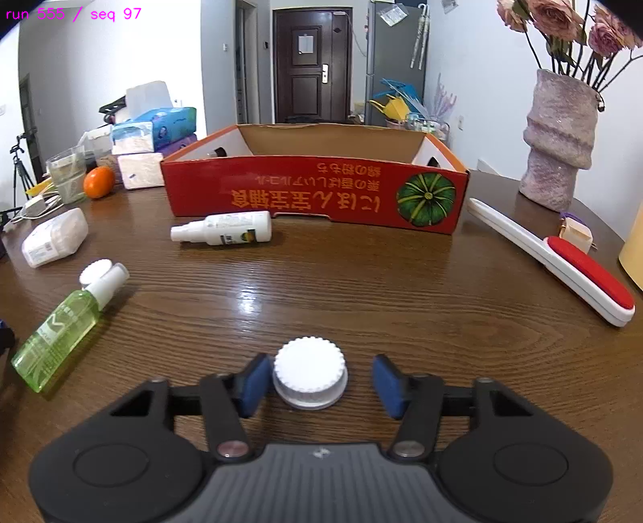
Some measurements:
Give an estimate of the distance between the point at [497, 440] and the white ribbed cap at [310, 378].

Somewhere around 10.6 cm.

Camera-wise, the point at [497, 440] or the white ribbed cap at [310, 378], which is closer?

The point at [497, 440], it seems.

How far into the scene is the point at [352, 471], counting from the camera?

4.9 cm from the camera.

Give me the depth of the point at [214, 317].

Approximately 20.1 cm.

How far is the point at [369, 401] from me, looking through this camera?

Maybe 15.4 cm.

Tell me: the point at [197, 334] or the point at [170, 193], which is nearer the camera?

It looks like the point at [197, 334] is nearer.

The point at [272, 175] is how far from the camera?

27.7 cm.

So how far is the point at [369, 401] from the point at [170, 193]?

They're about 30.5 cm apart.

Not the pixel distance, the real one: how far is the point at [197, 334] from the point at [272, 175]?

The distance is about 17.2 cm.

